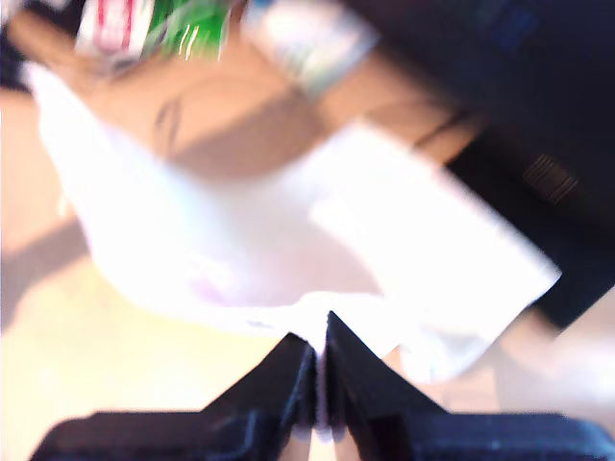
Question: What distance separates the point at (250, 404) from the camera (inches)? Reply in plain English.
Answer: The scene depth at the point at (250, 404) is 3.1 inches.

Question: Is it the case that the point at (431, 380) lies farther from the camera than the point at (246, 44)?
Answer: no

Question: The point at (246, 44) and the point at (431, 380): distance (inches)? Reply in plain English.
Answer: The point at (431, 380) lies at a distance from the point at (246, 44) of about 16.9 inches.

Question: Is it the point at (332, 50) or the point at (29, 64) that's closer to the camera? Reply in plain English.
Answer: In the comparison between the point at (332, 50) and the point at (29, 64), the closer to the camera is the point at (29, 64).

